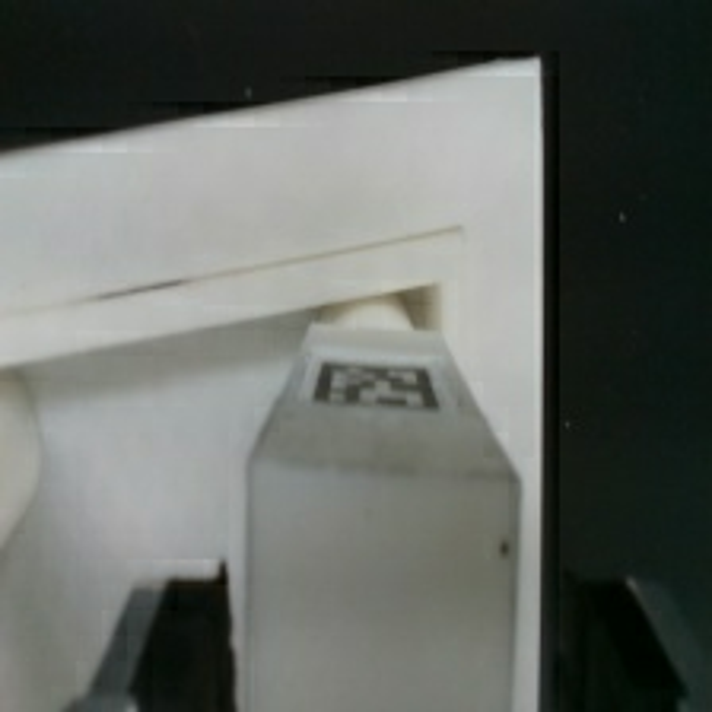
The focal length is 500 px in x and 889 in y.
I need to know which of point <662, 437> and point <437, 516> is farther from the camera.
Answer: Point <662, 437>.
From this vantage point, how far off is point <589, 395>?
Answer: 17.0 cm.
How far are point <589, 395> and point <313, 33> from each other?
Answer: 11.2 cm.
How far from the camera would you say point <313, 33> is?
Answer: 14.3 cm.
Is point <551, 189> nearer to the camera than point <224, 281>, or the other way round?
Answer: Point <224, 281>.
